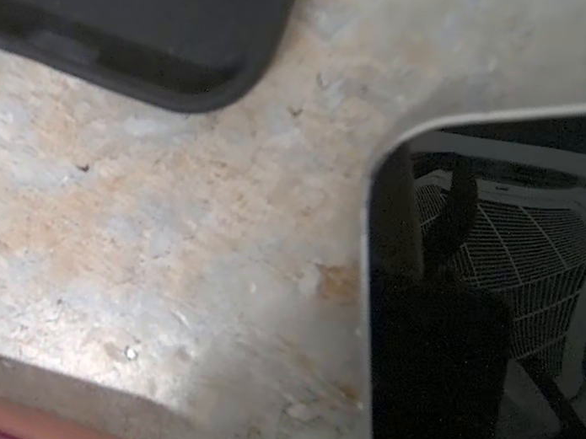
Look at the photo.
Input: How much distance lies between point (134, 309) and point (202, 430), point to point (cm)?
Output: 2.5
Input: I'd like the distance from the camera to point (202, 430). Answer in cm.
Output: 10.8
Input: depth from camera for point (332, 47)
Answer in cm.
Output: 9.4
Input: Looking at this photo, what's the depth of point (528, 191) (cm)?
Output: 8.7
